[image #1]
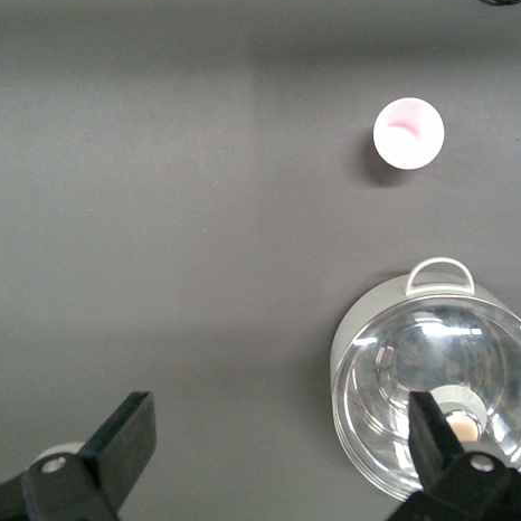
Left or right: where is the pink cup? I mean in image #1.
Right

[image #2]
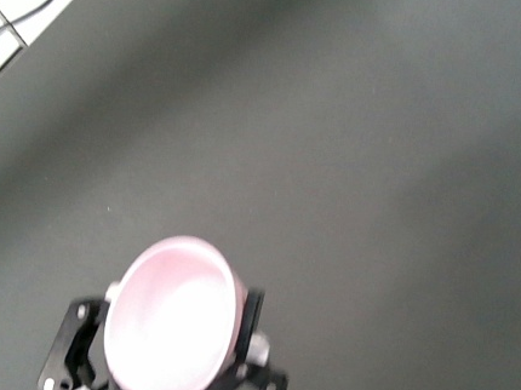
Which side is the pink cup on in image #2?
Left

